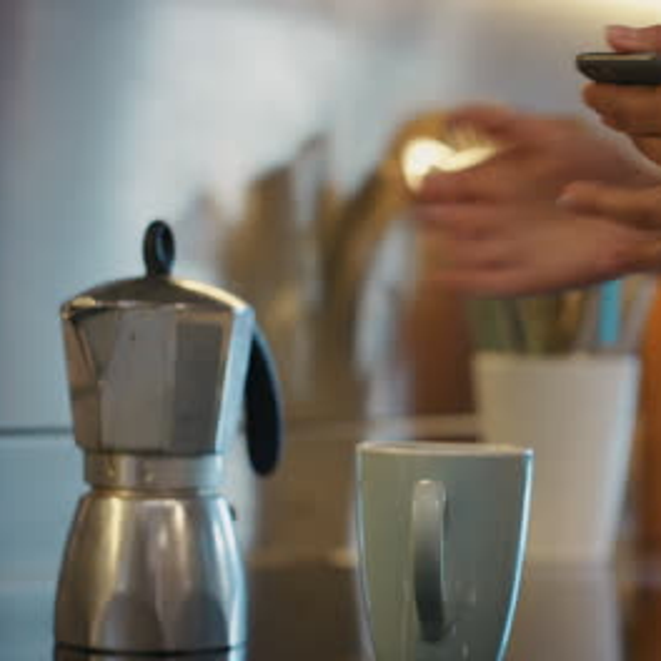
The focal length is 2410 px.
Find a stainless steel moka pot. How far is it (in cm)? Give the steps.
Pixel: (161, 461)
Edge pixels: (146, 652), (166, 226)
Size in the image = sqrt((166 - 146)**2 + (652 - 226)**2) = 426 px
Real size ~ 23.2 cm
Depth = focal length * real size / size in the image = 2410 * 23.2 / 426 = 131.2 cm
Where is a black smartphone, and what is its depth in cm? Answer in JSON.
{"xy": [632, 68], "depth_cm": 115.8}
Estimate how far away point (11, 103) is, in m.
1.55
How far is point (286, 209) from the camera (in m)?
1.81
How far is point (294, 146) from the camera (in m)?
1.82
